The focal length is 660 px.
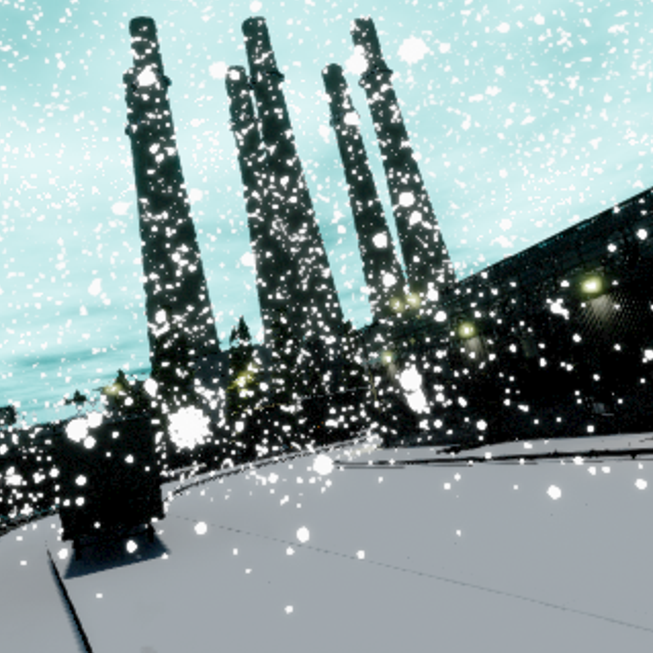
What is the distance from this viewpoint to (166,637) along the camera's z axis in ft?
34.5

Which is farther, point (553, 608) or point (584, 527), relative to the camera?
point (584, 527)

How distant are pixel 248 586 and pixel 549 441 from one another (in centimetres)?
2008

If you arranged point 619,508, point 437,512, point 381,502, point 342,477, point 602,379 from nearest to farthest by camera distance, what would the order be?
1. point 619,508
2. point 437,512
3. point 381,502
4. point 602,379
5. point 342,477

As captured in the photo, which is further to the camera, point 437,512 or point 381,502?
point 381,502

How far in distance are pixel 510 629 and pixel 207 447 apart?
64113 millimetres

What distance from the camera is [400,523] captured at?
18.4 m

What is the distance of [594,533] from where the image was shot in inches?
531

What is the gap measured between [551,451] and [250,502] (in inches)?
516

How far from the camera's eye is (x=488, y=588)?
10.0m

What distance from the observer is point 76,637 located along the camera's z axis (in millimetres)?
13515

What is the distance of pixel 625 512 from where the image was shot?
1474cm

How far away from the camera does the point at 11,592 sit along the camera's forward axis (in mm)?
20081

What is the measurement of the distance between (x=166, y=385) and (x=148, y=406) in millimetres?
5336

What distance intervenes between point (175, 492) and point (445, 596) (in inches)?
1454

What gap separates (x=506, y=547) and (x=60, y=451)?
449 inches

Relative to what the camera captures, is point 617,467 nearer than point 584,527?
No

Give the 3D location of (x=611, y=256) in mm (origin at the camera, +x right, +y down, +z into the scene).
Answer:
(10588, -2864, 25933)

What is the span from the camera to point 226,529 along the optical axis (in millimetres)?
21413

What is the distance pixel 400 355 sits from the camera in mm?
42283

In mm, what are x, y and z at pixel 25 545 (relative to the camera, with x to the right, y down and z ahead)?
(-14075, 9862, 31262)

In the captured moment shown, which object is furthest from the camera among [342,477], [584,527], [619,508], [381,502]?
[342,477]

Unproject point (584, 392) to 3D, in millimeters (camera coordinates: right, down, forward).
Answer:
(10206, 2319, 28634)
